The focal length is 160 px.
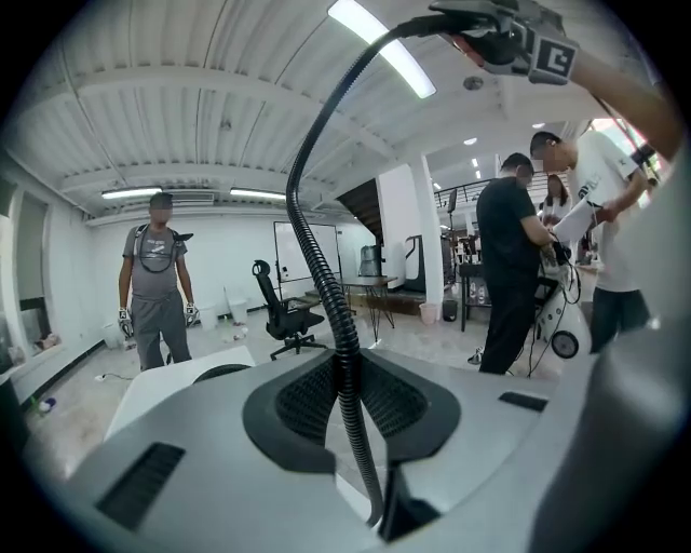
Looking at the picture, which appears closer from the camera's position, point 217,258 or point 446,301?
point 446,301

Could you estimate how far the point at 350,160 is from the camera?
8.515 ft

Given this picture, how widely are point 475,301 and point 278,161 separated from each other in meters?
3.629

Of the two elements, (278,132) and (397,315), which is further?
(397,315)

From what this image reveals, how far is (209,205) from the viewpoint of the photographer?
2.728 m

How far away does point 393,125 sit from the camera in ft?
5.756

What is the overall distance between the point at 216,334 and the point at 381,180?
4155mm

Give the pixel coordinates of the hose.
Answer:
(342, 356)

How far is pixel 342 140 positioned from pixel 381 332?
2.827m

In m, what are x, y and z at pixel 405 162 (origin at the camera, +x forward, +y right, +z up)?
(2.275, 0.985, 1.791)

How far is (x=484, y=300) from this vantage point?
1.614 m

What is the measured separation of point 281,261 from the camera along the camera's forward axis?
218.8 cm

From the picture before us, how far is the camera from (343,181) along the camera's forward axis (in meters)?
3.203

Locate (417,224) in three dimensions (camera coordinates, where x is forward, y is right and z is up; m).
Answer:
(3.182, 1.516, 1.013)

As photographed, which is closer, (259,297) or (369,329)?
(369,329)

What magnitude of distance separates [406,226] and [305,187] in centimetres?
220.2

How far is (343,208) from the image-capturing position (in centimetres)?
486.4

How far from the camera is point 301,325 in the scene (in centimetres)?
161.0
